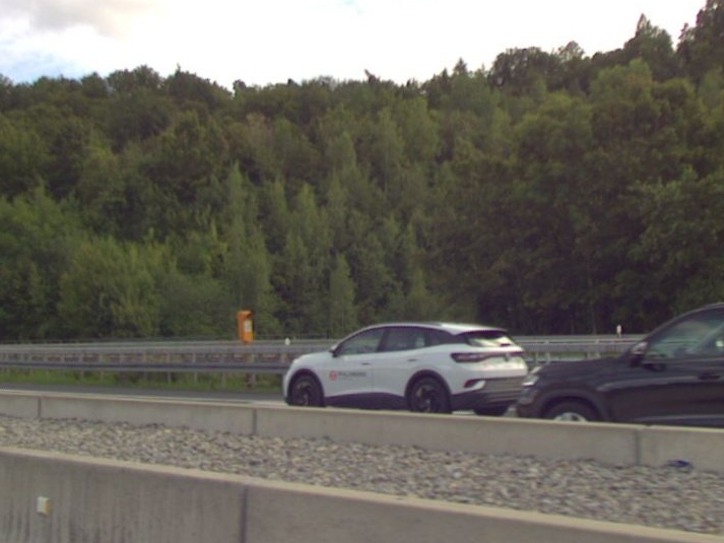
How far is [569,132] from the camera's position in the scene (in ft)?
157

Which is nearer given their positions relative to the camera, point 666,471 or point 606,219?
point 666,471

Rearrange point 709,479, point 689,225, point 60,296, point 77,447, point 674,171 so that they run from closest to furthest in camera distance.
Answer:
point 709,479 < point 77,447 < point 689,225 < point 674,171 < point 60,296

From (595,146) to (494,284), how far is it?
787 centimetres

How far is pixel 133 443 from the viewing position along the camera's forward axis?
8.02 meters

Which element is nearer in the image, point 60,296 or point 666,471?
point 666,471

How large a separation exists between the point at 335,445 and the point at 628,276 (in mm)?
40736

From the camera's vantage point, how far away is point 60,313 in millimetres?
75276

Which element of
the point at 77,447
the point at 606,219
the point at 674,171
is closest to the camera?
the point at 77,447

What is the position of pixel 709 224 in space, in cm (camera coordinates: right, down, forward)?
(1455, -187, 4259)

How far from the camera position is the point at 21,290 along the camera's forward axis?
261 ft

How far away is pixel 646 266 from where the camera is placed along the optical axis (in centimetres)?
5040

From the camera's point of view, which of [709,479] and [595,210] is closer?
[709,479]

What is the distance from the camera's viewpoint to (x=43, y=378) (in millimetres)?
36773

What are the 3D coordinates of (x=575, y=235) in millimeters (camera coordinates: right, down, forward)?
(10893, -1702, 51788)

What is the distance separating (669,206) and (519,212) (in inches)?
286

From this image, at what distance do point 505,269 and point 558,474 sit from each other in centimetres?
4122

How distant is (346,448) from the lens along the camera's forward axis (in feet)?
23.8

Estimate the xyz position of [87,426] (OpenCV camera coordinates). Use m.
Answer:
(-2.61, 1.45, 9.60)

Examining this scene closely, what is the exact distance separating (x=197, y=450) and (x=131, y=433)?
65.4 inches

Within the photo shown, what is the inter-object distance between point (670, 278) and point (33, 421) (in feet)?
137

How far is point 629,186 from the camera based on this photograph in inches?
1854

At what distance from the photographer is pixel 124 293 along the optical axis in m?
75.6
